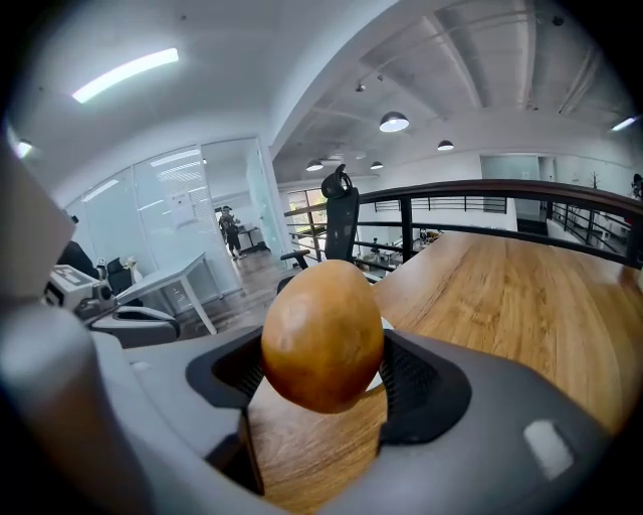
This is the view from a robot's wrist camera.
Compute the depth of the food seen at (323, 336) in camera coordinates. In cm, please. 6.3 cm
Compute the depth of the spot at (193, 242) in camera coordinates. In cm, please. 182.5 cm
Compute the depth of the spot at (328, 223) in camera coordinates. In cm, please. 111.7 cm
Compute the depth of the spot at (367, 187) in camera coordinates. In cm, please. 566.8 cm
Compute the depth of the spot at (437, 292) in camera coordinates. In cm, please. 26.7 cm
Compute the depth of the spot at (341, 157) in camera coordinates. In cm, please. 465.3 cm
